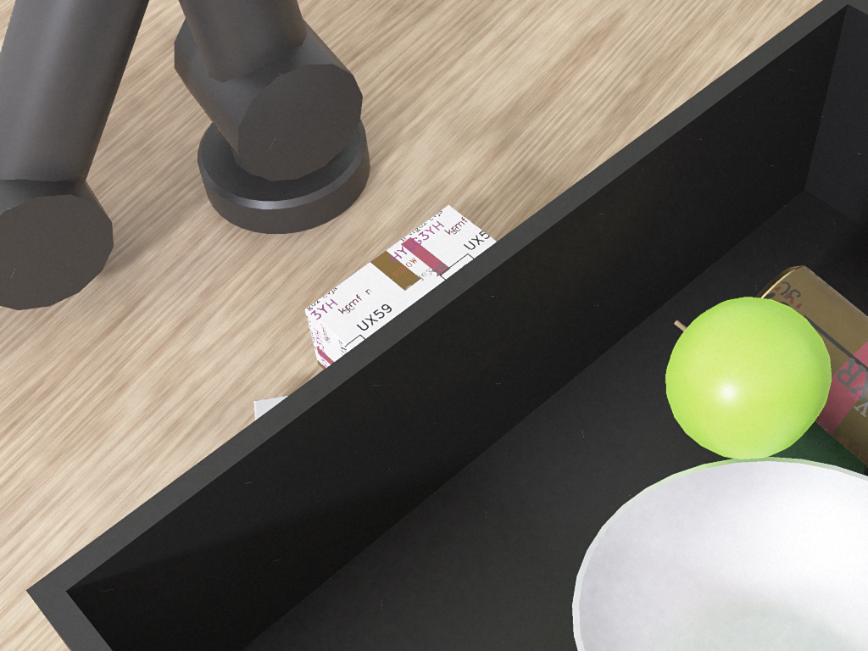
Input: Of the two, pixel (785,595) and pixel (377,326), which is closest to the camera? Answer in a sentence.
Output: Pixel (785,595) is the nearer one.
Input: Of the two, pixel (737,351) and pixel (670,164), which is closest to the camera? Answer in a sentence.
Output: Pixel (737,351) is the nearer one.
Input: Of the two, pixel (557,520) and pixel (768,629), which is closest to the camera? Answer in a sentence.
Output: Pixel (768,629) is the nearer one.
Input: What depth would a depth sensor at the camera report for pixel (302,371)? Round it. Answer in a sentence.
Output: It's 86 centimetres away.
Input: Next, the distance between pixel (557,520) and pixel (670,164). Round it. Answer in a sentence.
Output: That's roughly 23 centimetres.
